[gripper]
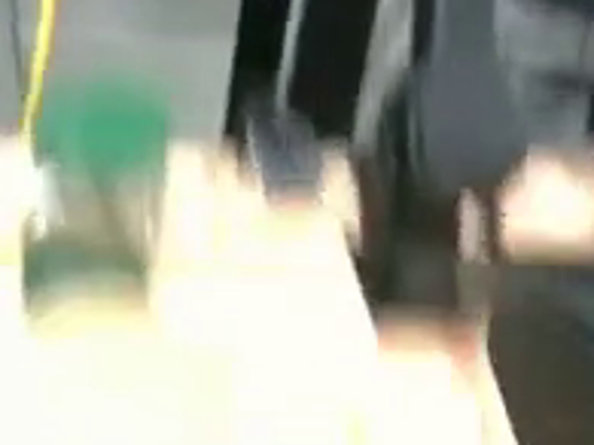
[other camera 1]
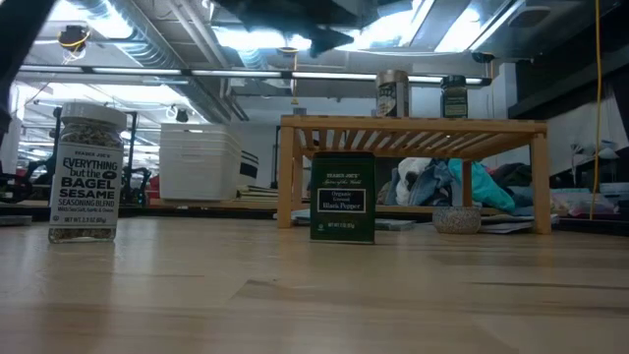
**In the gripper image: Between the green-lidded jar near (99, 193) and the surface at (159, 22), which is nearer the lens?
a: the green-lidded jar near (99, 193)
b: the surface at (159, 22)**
a

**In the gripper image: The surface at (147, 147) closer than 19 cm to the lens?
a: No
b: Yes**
a

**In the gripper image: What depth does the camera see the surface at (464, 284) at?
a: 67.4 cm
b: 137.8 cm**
a

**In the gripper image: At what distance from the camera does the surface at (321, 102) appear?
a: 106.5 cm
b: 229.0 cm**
a

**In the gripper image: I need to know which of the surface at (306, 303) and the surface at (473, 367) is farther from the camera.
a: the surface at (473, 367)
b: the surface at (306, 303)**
a

